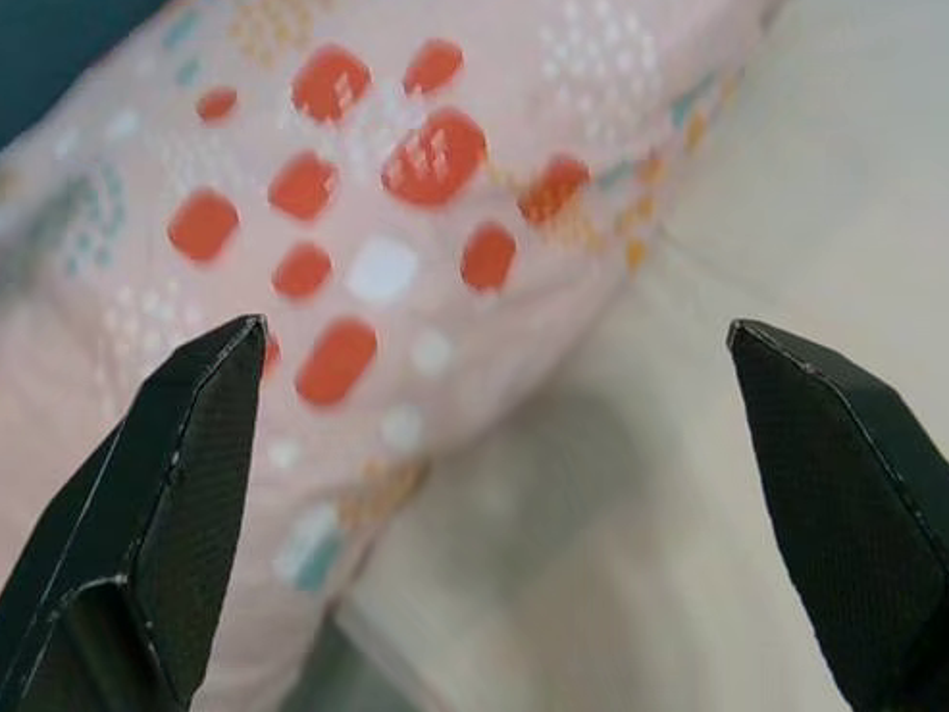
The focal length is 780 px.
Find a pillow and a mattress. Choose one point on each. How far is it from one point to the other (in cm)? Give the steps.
Pillow: pixel (395, 131), depth ~ 33.2 cm
Mattress: pixel (584, 564), depth ~ 34.4 cm
Gap across the image ~ 20.7 cm
Depth gap = 34.4 - 33.2 = 1.2 cm
Distance = sqrt(gap across the image**2 + depth gap**2) = sqrt(20.7**2 + 1.2**2) = 20.7 cm
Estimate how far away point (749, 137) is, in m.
0.422
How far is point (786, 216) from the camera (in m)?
0.393
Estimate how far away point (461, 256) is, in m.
0.327
